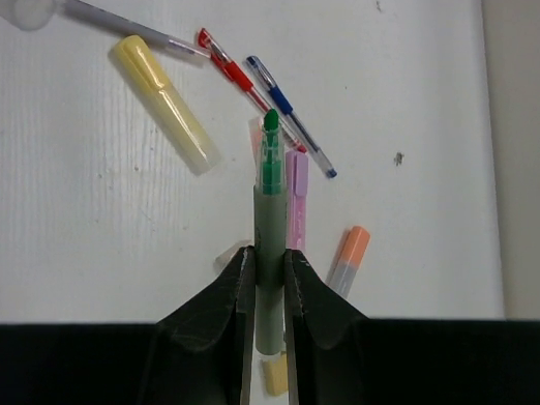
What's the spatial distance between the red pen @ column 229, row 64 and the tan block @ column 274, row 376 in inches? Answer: 11
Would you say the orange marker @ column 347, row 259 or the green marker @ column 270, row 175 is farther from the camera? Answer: orange marker
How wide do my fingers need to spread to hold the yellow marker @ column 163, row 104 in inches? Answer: 1
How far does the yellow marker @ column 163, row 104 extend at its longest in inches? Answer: 5
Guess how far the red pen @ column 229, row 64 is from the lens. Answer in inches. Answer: 14
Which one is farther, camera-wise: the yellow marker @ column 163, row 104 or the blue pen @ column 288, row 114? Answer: blue pen
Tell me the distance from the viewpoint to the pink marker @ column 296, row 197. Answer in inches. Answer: 15
